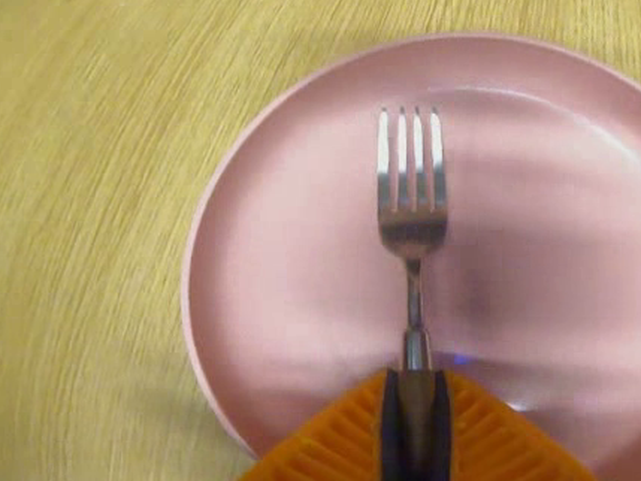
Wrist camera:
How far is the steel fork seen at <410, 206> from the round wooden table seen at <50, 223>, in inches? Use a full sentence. The steel fork seen at <410, 206> and the round wooden table seen at <50, 223> sit about 7.3 inches from each other.
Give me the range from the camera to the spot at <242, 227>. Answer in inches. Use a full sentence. In this image, the depth of the spot at <242, 227> is roughly 7.4 inches.
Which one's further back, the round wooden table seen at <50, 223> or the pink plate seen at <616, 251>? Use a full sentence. Out of the round wooden table seen at <50, 223> and the pink plate seen at <616, 251>, the one further from the camera is the round wooden table.
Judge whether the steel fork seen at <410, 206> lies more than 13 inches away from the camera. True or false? false
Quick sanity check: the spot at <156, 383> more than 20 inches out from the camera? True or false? false
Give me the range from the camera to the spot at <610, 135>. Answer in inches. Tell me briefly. The depth of the spot at <610, 135> is 6.8 inches.
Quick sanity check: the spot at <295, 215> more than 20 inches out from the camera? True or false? false
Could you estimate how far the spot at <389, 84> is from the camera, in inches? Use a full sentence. The camera is separated from the spot at <389, 84> by 7.5 inches.
